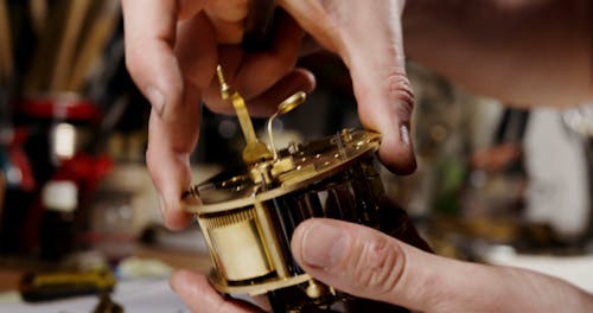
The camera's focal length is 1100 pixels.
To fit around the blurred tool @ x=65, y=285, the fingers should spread 2.5 cm.
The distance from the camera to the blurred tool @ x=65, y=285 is 108.2 cm.
